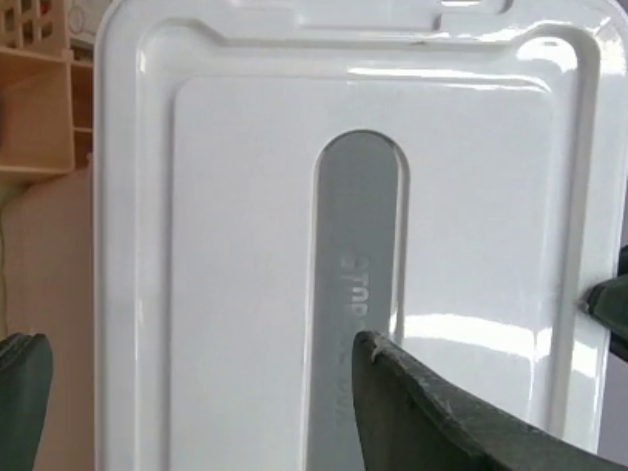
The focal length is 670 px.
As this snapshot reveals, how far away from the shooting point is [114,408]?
0.873ft

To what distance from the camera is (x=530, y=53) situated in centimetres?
26.3

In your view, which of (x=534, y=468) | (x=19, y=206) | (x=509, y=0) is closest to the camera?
(x=534, y=468)

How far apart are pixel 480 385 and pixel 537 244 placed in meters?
0.06

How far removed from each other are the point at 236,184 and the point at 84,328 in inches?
4.85

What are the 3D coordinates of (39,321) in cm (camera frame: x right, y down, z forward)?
(-15.7, 4.9, 36.2)

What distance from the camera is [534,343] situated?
0.911ft

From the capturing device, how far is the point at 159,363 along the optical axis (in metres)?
0.27

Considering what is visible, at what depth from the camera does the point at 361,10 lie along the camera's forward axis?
9.85 inches

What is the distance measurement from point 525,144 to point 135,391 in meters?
0.18

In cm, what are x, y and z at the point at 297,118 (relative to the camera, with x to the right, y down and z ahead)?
(-0.7, -4.5, 25.9)

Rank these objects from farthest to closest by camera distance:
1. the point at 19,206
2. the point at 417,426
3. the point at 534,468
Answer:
the point at 19,206, the point at 417,426, the point at 534,468

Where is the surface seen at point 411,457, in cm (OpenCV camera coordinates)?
(1.4, 3.4, 10.4)

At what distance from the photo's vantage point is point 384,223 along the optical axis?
0.873 ft

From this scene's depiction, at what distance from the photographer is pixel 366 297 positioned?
0.27 meters

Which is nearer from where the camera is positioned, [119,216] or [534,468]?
[534,468]

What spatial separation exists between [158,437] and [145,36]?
0.532 feet

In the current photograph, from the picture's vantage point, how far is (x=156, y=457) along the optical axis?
0.27 m

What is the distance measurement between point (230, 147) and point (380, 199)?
0.06 meters

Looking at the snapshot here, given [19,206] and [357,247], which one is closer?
[357,247]

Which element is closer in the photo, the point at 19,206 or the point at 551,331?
the point at 551,331

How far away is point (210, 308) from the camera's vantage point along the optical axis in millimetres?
265
